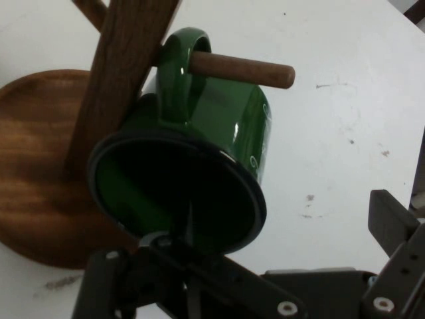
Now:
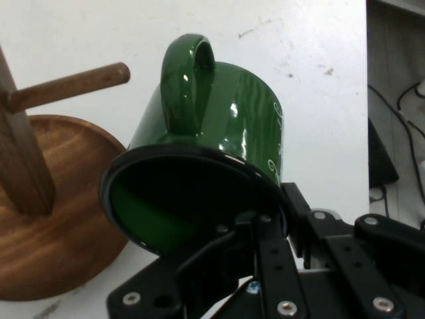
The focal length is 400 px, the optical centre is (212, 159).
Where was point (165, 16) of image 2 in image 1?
[257, 40]
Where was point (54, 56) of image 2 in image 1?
hidden
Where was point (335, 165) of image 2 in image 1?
[371, 243]
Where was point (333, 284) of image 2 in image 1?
on the gripper
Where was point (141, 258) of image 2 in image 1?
hidden
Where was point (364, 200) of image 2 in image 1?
hidden
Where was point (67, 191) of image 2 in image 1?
hidden
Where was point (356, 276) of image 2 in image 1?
on the gripper
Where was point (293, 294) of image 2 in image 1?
on the gripper
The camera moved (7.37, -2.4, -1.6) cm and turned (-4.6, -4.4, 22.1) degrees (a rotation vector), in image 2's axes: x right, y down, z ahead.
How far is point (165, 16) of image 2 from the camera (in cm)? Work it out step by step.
Same point in image 1: (257, 40)
Lens distortion: small
Corrected for the turn = (257, 40) rotated by (4.6, 4.4, -22.1) degrees = (233, -11)
Parallax in x = 233 - 165 = 68 px
Pixels from centre = 233 - 212 = 21 px
Depth = (focal length × move right - pixels from centre × move ahead) / parallax = (400 × 7.37 - 21 × (-1.6)) / 68 = (2948 - (-33.6)) / 68 = 2981.6 / 68 = 43.8 cm
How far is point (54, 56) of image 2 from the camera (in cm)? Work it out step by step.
Same point in image 1: hidden, so can't triangulate
Depth by eye ≈ 39.1 cm
